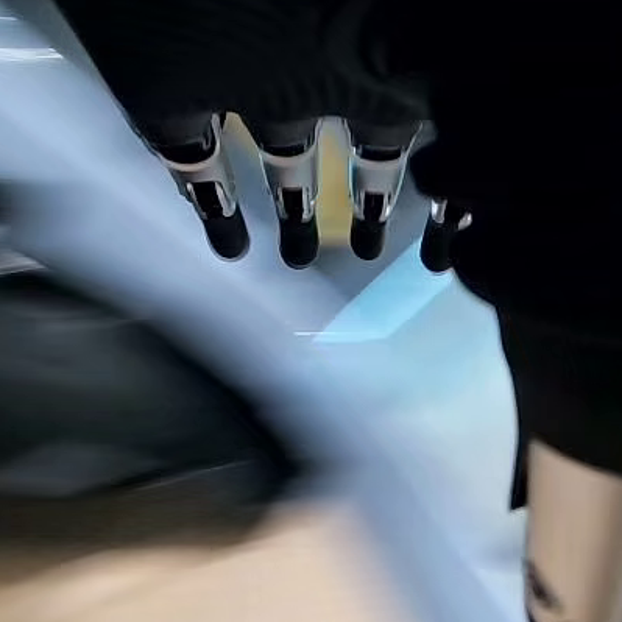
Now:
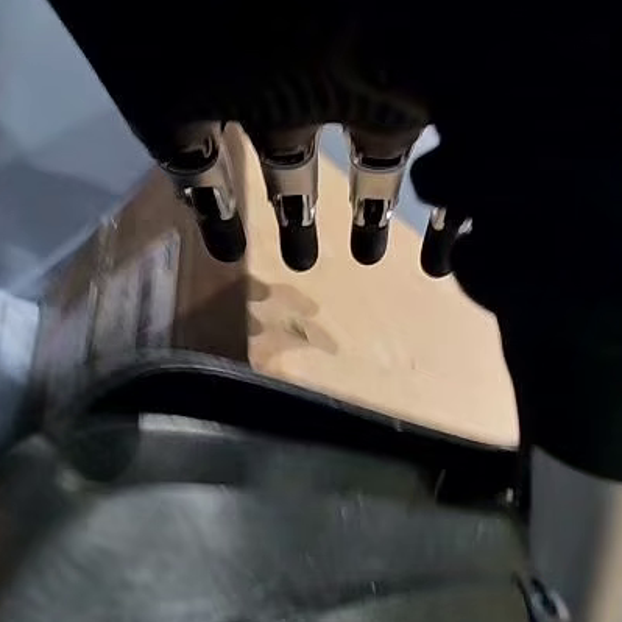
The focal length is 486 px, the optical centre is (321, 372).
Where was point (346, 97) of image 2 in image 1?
on the gripper
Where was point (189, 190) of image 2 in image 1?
on the gripper
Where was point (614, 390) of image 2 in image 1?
on the gripper
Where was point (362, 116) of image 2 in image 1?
on the gripper
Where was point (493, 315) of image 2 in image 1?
on the gripper
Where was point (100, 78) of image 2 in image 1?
on the gripper
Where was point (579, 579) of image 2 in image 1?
on the gripper
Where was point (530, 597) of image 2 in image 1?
on the gripper
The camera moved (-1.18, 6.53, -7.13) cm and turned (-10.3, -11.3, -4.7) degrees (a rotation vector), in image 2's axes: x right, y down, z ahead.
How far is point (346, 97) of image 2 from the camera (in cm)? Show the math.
Same point in image 1: it moves with the camera, so can't triangulate
Depth ≈ 7.0 cm
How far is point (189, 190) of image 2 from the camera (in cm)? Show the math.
Same point in image 1: it moves with the camera, so can't triangulate
Depth ≈ 13.3 cm
